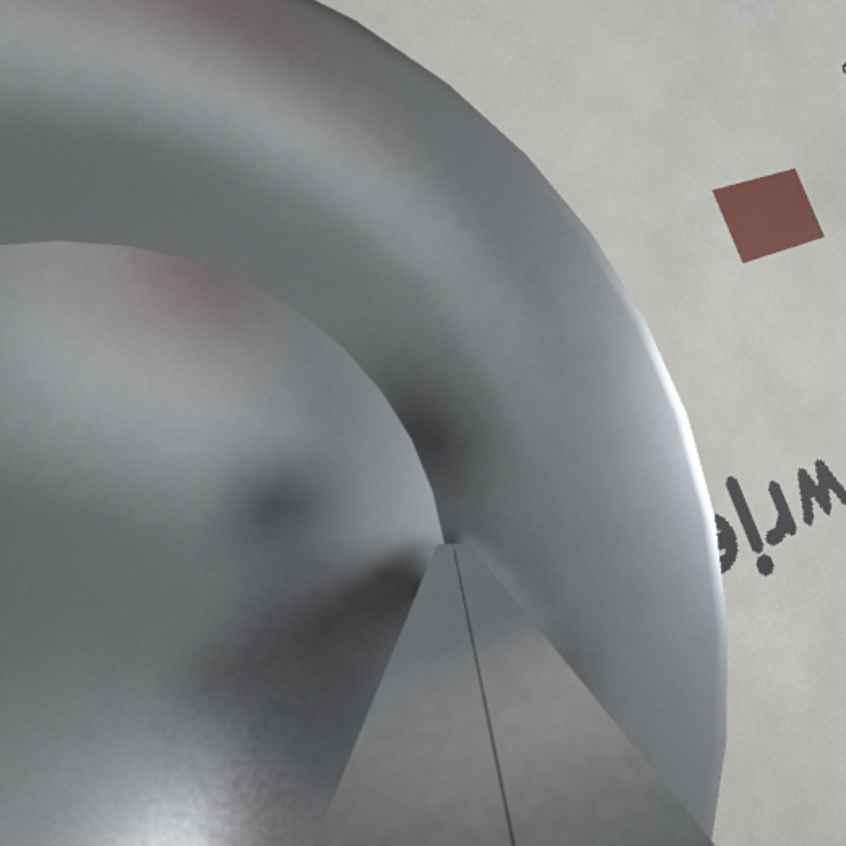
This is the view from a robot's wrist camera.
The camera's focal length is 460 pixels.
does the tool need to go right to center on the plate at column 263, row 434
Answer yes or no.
no
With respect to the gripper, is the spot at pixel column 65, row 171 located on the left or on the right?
My answer: left.
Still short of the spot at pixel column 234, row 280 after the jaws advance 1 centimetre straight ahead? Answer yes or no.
yes
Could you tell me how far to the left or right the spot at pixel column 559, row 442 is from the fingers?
2.3 centimetres right to line up with the spot at pixel column 559, row 442.
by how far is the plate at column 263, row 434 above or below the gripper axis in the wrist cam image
Approximately 2.5 centimetres up.
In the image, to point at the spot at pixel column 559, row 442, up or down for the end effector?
It's up.
